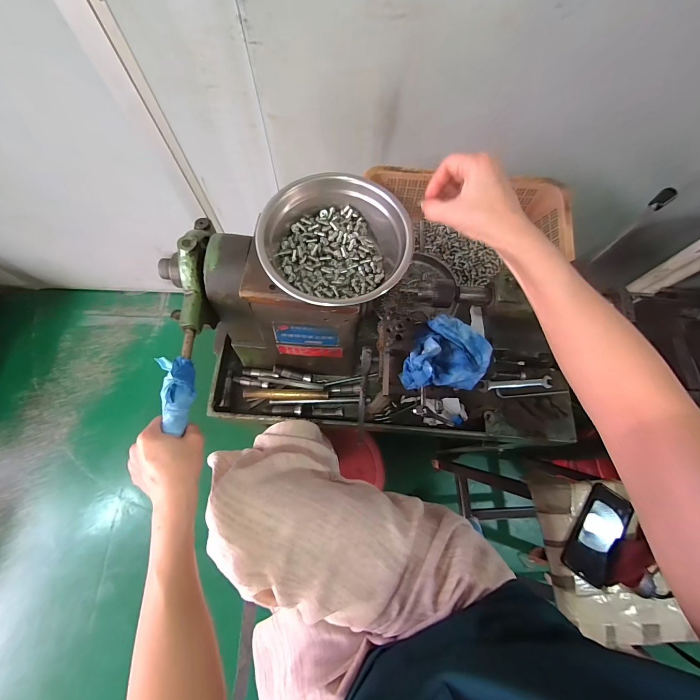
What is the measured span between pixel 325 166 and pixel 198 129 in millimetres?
283

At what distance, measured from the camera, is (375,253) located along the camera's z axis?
0.41m

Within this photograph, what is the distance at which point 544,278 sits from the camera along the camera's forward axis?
0.953 ft

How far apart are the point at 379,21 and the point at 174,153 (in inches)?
20.64

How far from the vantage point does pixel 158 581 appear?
0.956 ft

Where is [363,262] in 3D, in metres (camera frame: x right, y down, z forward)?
(0.017, -0.110, 0.408)

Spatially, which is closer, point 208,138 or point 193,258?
point 193,258

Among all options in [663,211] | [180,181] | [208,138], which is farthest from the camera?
[663,211]

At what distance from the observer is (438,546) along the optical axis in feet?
1.28

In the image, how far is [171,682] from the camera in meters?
0.26

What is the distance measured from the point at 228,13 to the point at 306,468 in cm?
71.6

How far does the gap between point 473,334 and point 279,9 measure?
623 millimetres

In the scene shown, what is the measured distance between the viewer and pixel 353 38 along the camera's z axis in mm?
571

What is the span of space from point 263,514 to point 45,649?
1.41m

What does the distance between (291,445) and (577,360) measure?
0.37 metres

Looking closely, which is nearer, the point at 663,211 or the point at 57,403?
the point at 663,211

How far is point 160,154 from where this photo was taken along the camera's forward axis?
30.79 inches

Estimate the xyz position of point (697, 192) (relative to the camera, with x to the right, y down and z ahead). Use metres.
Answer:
(0.923, -0.417, 0.858)

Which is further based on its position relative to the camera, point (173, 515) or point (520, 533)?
point (520, 533)

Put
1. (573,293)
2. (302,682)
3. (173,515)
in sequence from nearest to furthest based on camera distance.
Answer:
(573,293) < (173,515) < (302,682)

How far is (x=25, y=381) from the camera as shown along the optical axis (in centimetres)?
140.9

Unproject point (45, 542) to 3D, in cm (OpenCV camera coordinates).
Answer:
(-110.8, 70.2, 116.2)

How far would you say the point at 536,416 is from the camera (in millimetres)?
584
